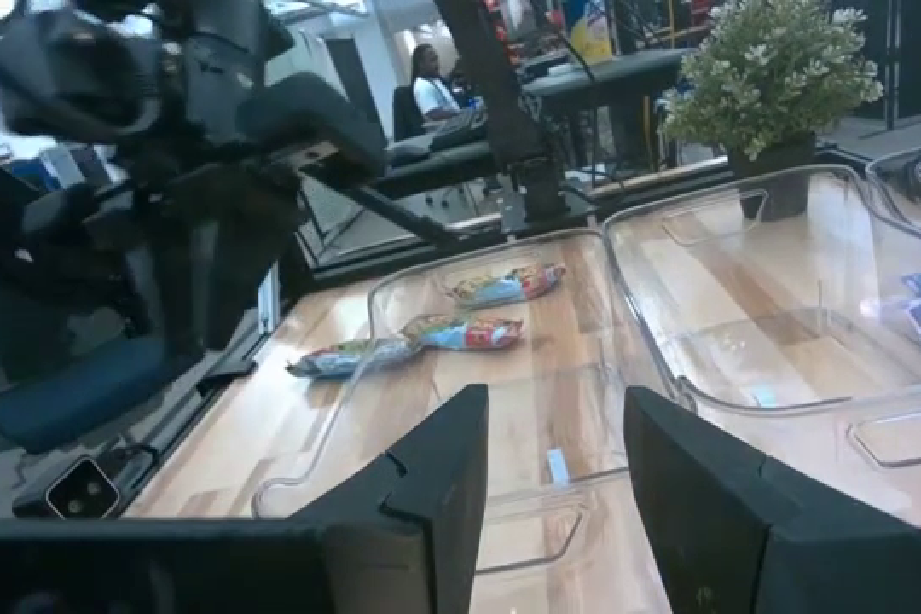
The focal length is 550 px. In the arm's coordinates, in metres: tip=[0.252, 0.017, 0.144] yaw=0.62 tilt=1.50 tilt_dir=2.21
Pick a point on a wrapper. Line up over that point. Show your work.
Wrapper: at (463, 331)
Spot straight below the gripper: below the picture
Gap right in the picture ≈ -0.086 m
Gap up in the picture ≈ 0.370 m
Picture right, in the arm's axes = (cos(yaw), sin(yaw)) = (cos(0.62), sin(0.62)) = (0.814, 0.581)
Picture up, in the arm's axes = (-sin(yaw), cos(yaw)) = (-0.581, 0.814)
Move = gap right × picture right + gap up × picture up = -0.086 × (0.814, 0.581) + 0.370 × (-0.581, 0.814) = (-0.285, 0.251) m
Target = tip + move = (0.252, 0.017) + (-0.285, 0.251) = (-0.033, 0.268) m
Length of the move = √((-0.285)² + 0.251²) = 0.380 m
Lined up before the move (within 0.02 m)? 0.380 ≥ 0.02, so no
